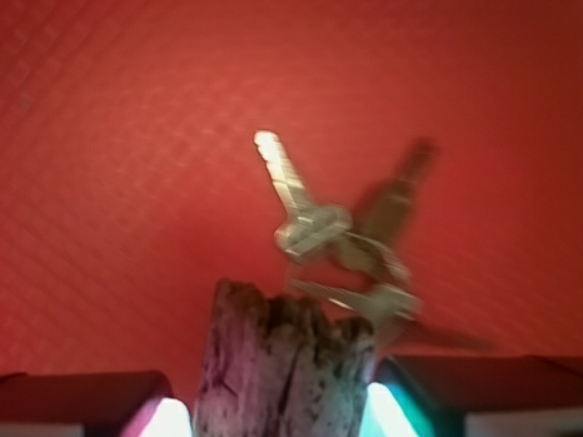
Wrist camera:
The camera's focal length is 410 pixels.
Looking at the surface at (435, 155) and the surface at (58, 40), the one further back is the surface at (435, 155).
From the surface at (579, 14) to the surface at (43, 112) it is 24.6cm.
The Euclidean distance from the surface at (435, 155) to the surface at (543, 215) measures 6.4cm.
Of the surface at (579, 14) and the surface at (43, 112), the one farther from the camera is the surface at (579, 14).
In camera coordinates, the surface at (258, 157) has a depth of 17.6cm.
